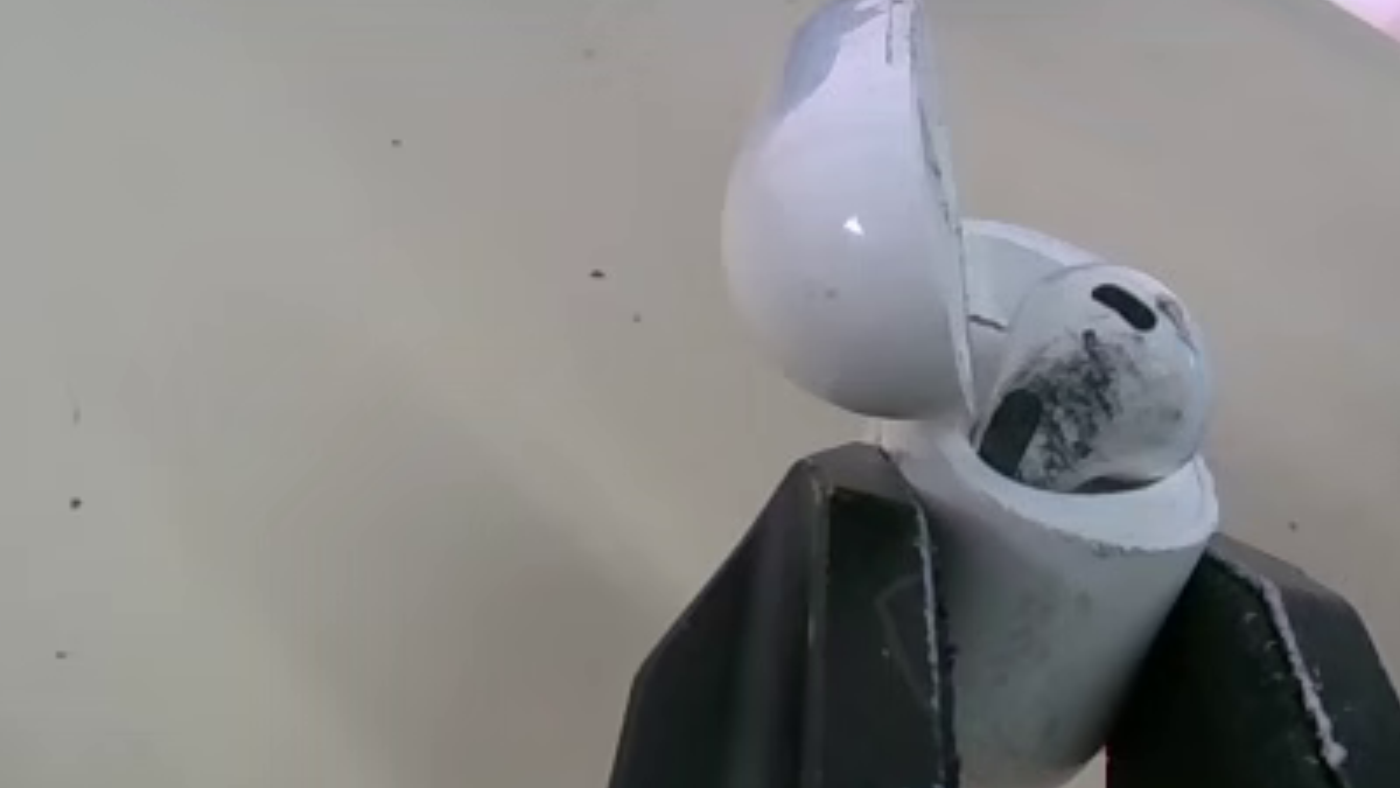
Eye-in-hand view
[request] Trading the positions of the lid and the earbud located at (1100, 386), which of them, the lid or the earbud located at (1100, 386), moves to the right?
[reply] The lid
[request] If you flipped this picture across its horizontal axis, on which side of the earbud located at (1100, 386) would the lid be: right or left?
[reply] Left
